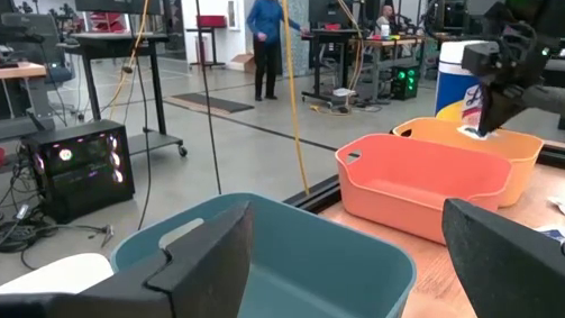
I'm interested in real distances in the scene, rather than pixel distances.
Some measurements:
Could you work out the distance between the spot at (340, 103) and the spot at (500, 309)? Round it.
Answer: around 3.8 m
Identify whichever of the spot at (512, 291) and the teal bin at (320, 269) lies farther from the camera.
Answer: the teal bin at (320, 269)
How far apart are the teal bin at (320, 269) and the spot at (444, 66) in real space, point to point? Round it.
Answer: around 0.5 m
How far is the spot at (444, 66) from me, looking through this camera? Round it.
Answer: around 0.6 m
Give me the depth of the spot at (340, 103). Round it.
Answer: around 3.8 m
